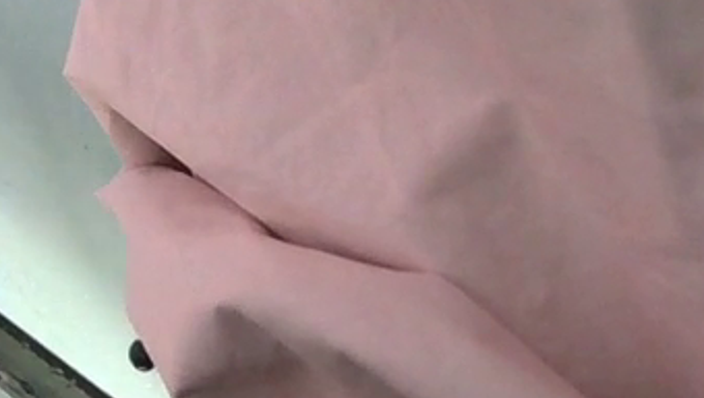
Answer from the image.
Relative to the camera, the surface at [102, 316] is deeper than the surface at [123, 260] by 5.2 cm.
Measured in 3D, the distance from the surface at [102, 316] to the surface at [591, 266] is 21.5 cm.
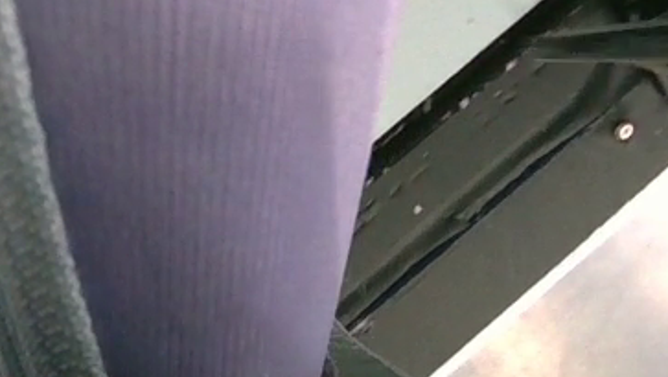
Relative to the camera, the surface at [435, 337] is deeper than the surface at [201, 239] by 40.6 cm.
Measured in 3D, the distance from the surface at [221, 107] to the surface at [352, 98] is 1.4 cm.
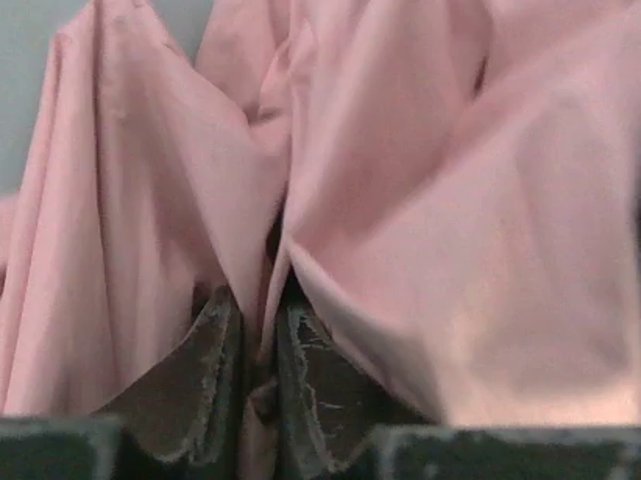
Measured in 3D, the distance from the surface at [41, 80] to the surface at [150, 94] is 2.1 cm.
